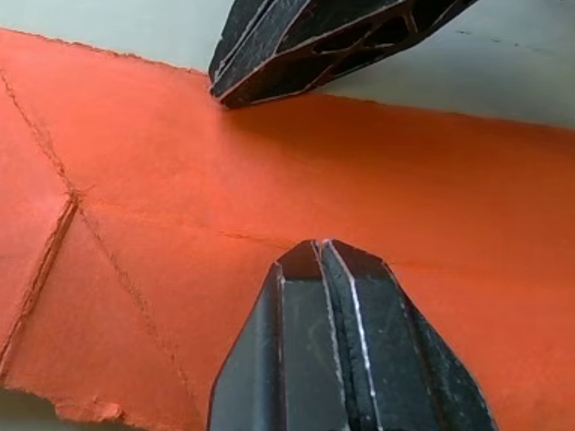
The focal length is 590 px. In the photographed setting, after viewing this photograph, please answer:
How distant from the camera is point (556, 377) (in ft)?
0.292

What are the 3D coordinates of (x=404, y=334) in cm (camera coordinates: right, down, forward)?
(1.3, 1.4, 6.8)

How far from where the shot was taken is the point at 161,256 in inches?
3.79

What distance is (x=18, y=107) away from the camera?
4.40 inches

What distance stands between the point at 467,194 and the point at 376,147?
1.9 centimetres

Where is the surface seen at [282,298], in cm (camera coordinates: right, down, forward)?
(-0.1, 1.0, 7.0)

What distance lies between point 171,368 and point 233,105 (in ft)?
0.177

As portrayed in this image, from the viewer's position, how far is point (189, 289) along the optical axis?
9.4cm

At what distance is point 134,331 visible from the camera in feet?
0.293

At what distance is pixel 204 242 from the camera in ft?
0.325

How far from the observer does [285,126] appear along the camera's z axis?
117mm

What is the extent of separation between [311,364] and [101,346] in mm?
39

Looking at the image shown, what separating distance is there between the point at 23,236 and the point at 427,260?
67 millimetres

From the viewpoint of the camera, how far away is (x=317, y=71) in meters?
0.113

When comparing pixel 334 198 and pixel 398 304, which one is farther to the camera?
pixel 334 198

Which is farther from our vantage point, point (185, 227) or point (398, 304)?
point (185, 227)

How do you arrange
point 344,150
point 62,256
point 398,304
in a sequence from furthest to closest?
point 344,150 → point 62,256 → point 398,304

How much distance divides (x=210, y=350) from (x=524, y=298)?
5.2 centimetres

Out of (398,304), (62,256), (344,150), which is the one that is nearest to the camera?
(398,304)

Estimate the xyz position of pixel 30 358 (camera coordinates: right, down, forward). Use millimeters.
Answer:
(-38, 21, 85)

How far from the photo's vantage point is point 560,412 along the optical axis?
0.086 metres

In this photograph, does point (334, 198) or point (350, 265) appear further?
point (334, 198)

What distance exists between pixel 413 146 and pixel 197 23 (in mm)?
57
